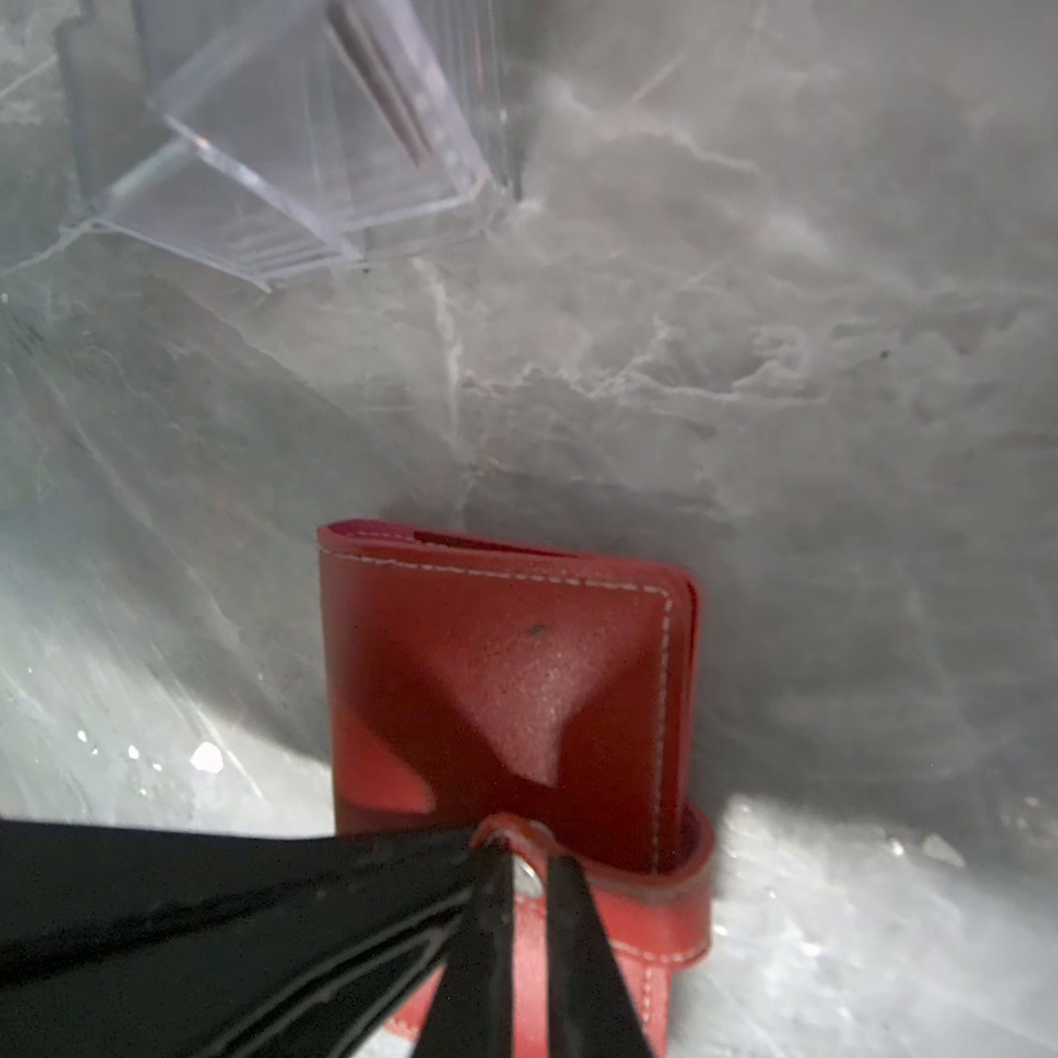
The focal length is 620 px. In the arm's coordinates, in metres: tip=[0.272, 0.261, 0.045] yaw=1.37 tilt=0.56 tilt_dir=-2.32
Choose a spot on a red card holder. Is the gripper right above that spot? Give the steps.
Red card holder: at (505, 658)
Spot straight below the gripper: (562, 821)
Error right in the image ≈ -0.011 m
Error up in the image ≈ 0.027 m
Image right, in the arm's axes = (cos(yaw), sin(yaw)) = (cos(1.37), sin(1.37)) = (0.199, 0.980)
Image up, in the arm's axes = (-sin(yaw), cos(yaw)) = (-0.980, 0.199)
Move = error right × image right + error up × image up = -0.011 × (0.199, 0.980) + 0.027 × (-0.980, 0.199) = (-0.029, -0.005) m
Goal = tip + move = (0.272, 0.261) + (-0.029, -0.005) = (0.243, 0.256) m
Distance to move = √((-0.029)² + (-0.005)²) = 0.029 m
Lined up (within 0.02 m)? 0.029 ≥ 0.02, so no
